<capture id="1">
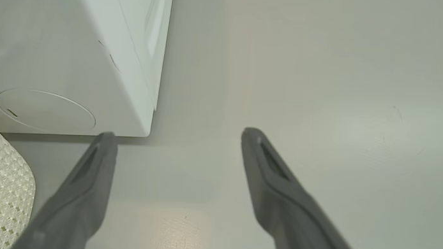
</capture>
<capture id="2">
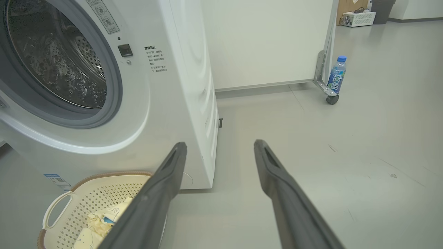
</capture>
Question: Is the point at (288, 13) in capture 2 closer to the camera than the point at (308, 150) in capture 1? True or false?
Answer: False.

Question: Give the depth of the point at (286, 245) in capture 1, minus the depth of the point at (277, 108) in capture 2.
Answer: -0.842 meters.

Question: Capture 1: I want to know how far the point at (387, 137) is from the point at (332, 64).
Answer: 0.123 meters.

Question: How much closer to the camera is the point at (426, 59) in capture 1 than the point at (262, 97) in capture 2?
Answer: 0.560 meters.

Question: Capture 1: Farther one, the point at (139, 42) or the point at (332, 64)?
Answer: The point at (332, 64).

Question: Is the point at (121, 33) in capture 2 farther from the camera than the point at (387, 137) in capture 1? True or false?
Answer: False.

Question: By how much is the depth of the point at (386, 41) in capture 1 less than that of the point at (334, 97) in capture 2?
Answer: 0.378 meters.

